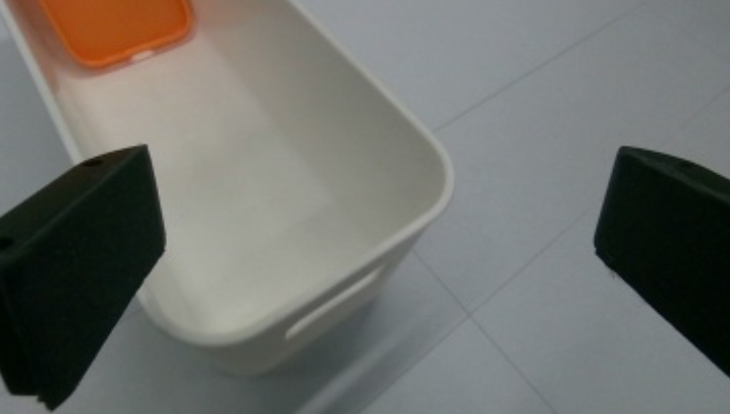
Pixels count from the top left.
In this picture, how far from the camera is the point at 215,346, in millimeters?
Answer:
105mm
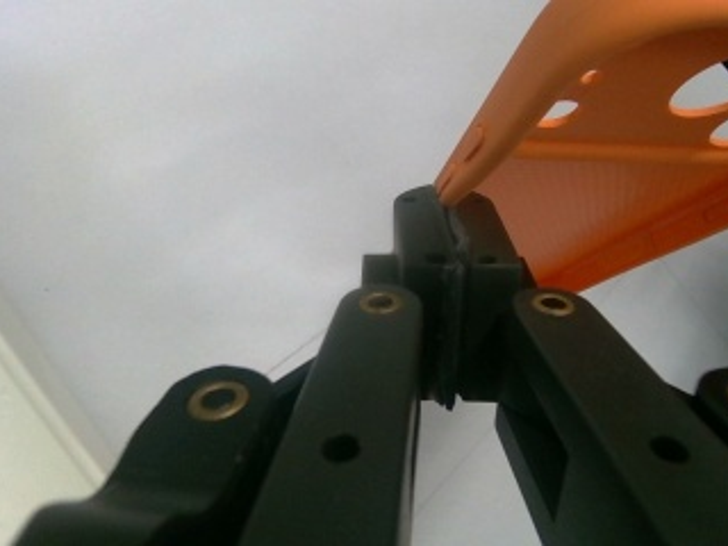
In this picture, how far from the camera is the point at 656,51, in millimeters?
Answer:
85mm
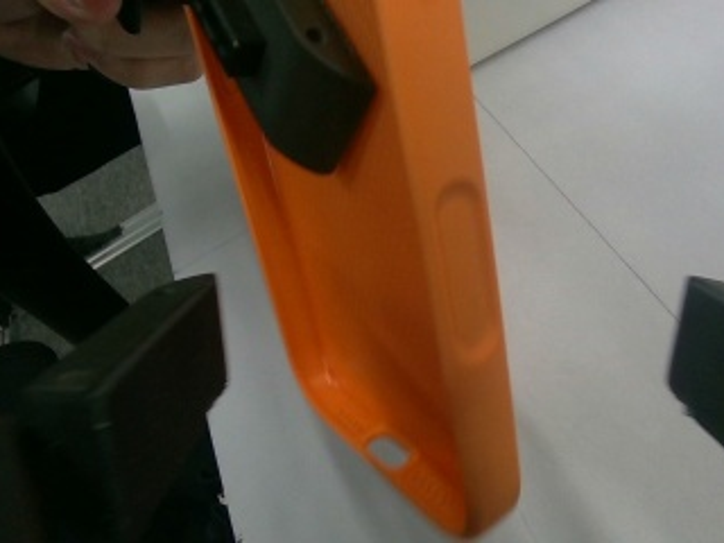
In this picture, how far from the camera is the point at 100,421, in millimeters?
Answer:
69mm
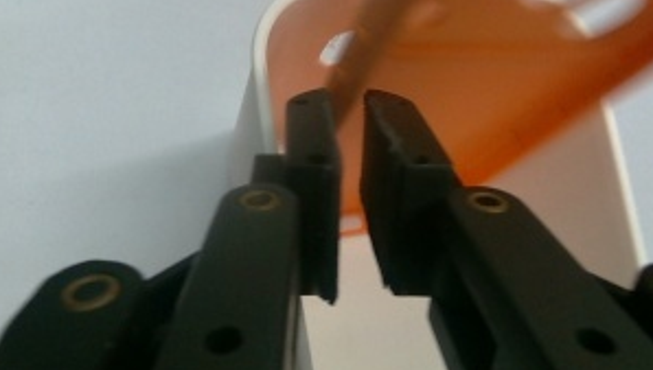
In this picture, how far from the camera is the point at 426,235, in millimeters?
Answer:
86mm
